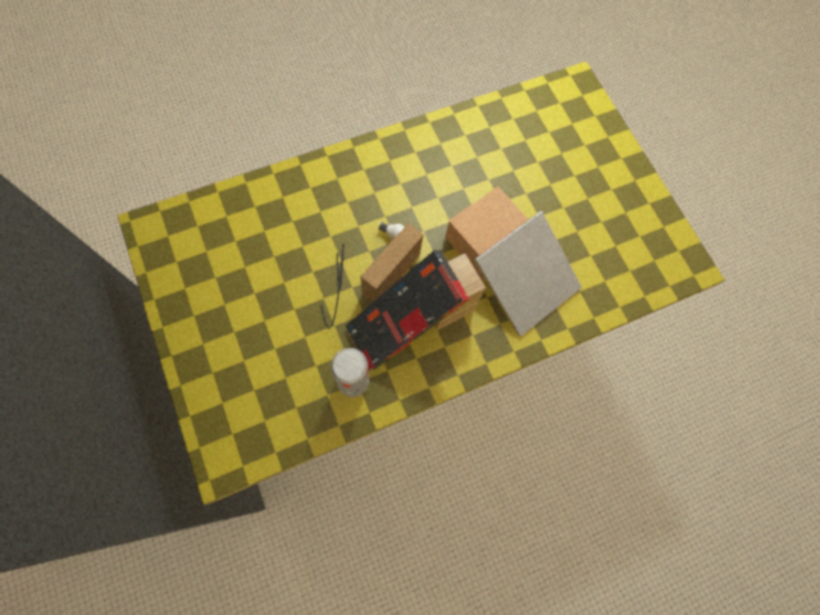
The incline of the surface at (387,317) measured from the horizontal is 45 deg.
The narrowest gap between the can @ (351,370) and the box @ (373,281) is 11.5 cm.
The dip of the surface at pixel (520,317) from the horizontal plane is 29 deg.
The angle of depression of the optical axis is 72 deg.
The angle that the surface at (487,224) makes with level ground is 0 deg.
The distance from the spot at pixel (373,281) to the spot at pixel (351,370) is 16.7 cm.
